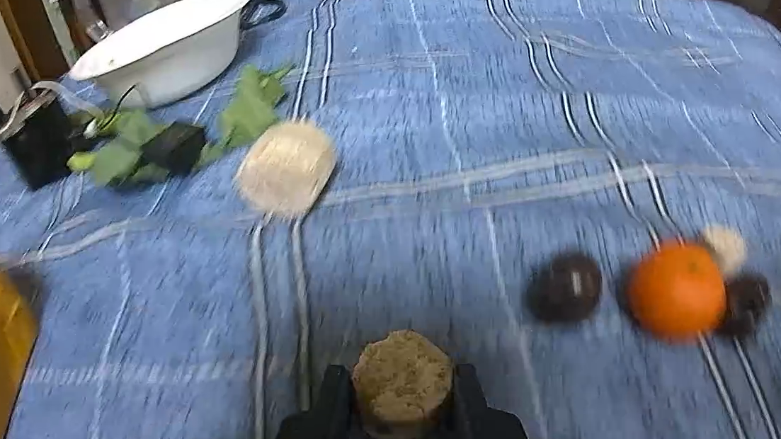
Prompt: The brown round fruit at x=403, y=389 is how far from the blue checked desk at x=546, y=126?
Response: Roughly 6.4 in.

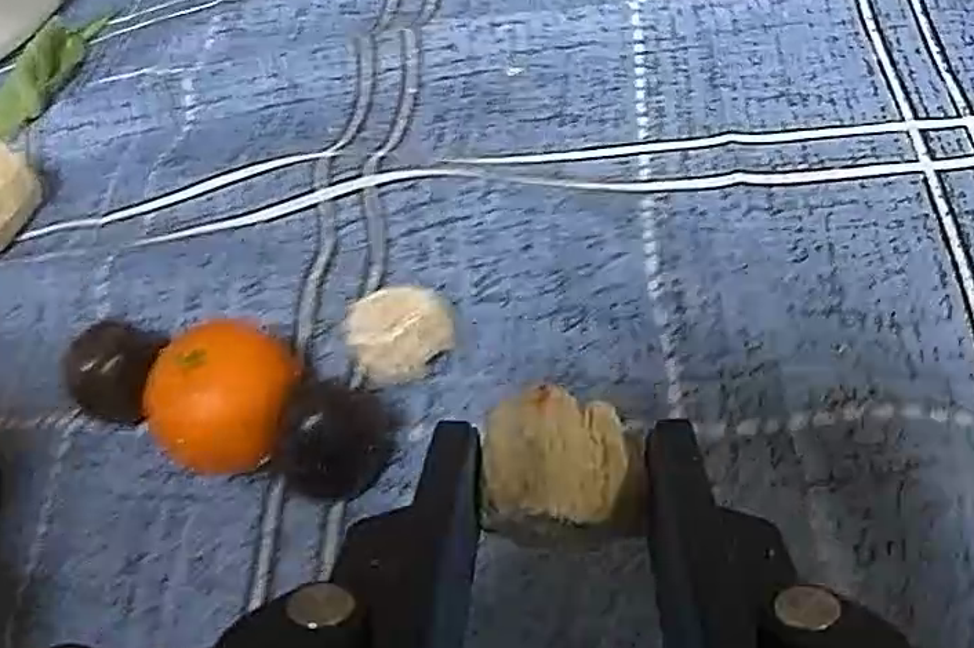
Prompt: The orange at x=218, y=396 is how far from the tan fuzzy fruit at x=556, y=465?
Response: Roughly 3.5 in.

